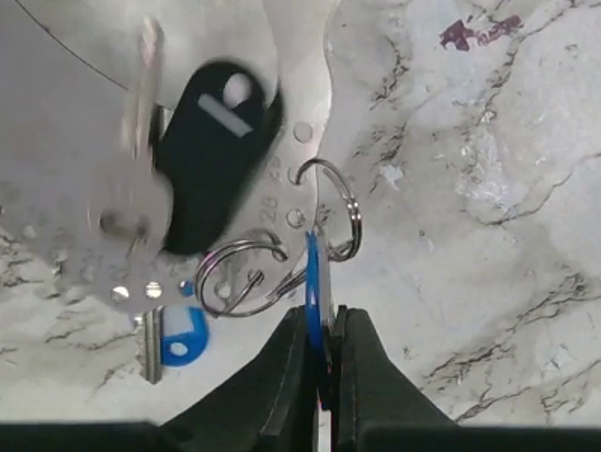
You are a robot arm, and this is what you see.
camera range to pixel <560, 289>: 7.9 inches.
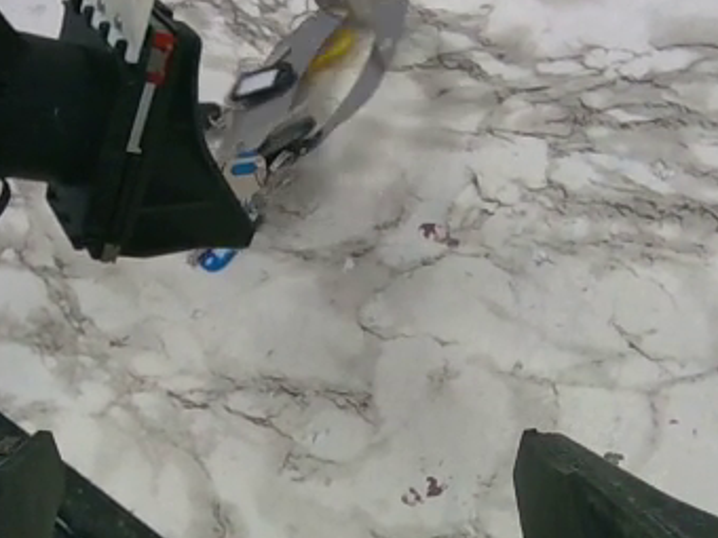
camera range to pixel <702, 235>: 14.9 inches.
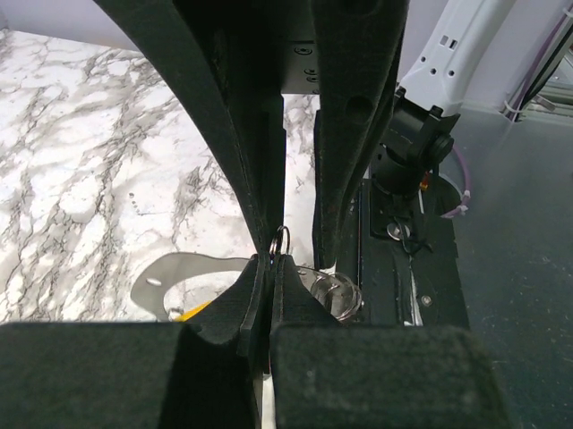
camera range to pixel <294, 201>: 19.0 inches.
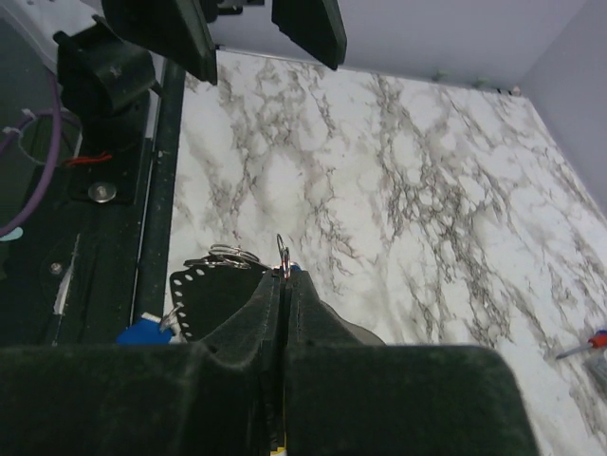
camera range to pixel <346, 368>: 1.2 inches.
